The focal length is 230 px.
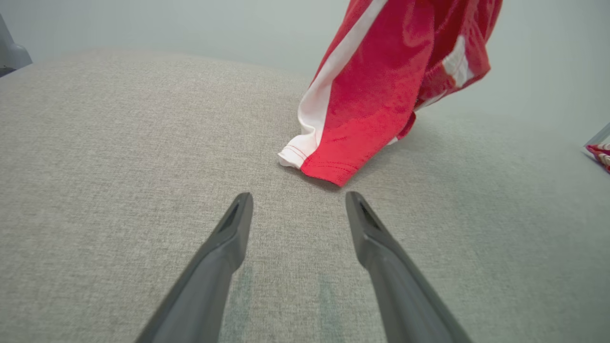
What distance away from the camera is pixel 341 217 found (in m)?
0.174

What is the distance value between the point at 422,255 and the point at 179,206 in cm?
17.0

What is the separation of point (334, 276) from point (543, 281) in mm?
173

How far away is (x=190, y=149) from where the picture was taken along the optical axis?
0.193 metres

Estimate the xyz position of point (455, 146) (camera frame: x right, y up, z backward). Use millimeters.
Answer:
(186, 25, -285)

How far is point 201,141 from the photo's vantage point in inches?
7.96

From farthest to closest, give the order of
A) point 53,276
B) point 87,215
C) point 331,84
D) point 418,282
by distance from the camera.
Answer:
1. point 331,84
2. point 87,215
3. point 53,276
4. point 418,282

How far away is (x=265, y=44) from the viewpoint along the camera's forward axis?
59.4 cm

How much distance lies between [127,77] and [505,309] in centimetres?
41.0

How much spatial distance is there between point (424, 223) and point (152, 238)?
19.0cm

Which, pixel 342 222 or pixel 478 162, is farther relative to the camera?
pixel 478 162

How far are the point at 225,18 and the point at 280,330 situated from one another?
2.090 ft

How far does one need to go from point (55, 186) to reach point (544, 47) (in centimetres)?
105.6

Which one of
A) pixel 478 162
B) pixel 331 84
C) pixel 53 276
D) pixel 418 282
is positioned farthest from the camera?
pixel 478 162

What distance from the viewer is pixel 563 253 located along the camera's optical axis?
0.652ft

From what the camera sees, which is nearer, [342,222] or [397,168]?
[342,222]

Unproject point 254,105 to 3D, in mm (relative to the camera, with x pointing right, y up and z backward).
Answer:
(-54, 68, -261)

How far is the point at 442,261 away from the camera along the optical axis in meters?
0.167

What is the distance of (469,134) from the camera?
1.070 ft

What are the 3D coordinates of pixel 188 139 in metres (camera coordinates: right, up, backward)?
(-0.098, 0.024, -0.201)

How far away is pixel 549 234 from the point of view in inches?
8.36

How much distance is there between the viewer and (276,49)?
601mm
